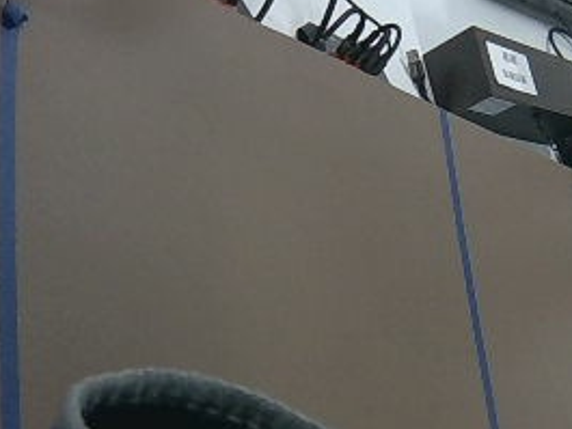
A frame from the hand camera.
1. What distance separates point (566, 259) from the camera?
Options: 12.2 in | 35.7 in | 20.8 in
35.7 in
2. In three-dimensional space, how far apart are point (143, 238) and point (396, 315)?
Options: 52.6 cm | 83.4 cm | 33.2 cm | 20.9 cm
20.9 cm
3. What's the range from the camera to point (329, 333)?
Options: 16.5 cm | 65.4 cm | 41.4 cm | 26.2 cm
65.4 cm
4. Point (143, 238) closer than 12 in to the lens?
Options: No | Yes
No
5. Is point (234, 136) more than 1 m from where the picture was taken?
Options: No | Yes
No
